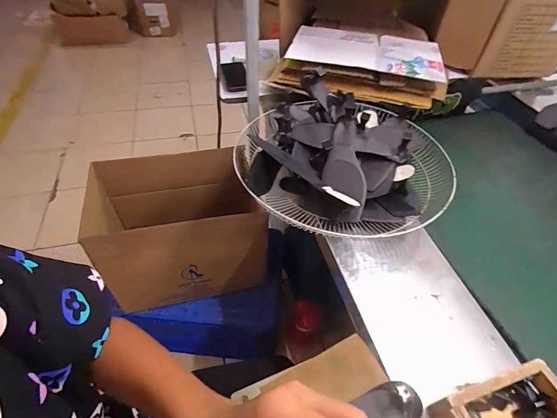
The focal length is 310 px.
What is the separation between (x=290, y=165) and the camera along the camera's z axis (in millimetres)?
599

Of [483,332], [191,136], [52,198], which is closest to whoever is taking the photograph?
[483,332]

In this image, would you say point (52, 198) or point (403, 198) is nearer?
point (403, 198)

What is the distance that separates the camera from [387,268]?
1.797ft

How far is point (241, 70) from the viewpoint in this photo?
1086mm

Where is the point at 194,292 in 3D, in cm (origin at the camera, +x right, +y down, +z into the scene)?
(-26.2, 26.2, 98.2)

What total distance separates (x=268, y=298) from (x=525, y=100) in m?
1.077

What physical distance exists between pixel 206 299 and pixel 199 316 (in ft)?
0.184

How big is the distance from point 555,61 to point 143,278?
1414 mm

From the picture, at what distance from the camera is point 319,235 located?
56.0cm

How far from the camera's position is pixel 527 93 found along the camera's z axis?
1024 mm

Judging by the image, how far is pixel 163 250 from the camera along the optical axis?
821mm

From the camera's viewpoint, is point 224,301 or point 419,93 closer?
point 419,93

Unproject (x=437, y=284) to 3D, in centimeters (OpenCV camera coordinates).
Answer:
(26.1, 12.4, 51.9)

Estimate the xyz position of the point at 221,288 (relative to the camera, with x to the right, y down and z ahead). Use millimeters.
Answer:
(-181, 254, 1002)

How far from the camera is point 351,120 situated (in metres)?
0.639

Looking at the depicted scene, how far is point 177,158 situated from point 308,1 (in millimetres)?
654

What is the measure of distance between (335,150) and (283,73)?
1.220 ft

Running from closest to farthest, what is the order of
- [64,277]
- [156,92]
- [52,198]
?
[64,277] → [52,198] → [156,92]

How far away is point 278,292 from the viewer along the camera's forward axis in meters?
1.016

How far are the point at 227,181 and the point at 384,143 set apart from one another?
1.772 ft

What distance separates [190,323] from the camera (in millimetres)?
982

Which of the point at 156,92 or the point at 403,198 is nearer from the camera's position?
the point at 403,198
